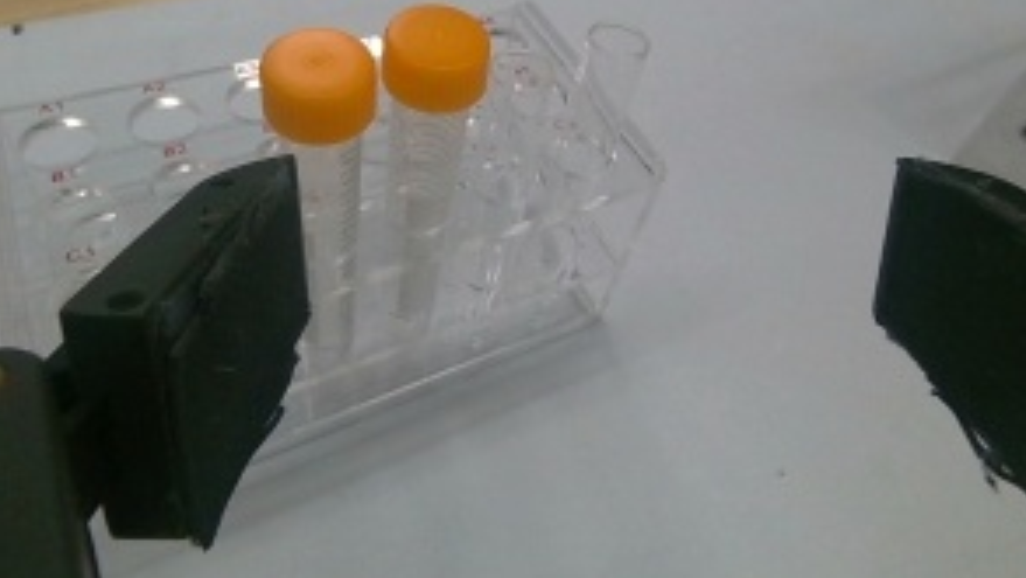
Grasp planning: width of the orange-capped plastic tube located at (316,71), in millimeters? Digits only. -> 20
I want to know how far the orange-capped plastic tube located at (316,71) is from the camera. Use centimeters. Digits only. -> 13.6
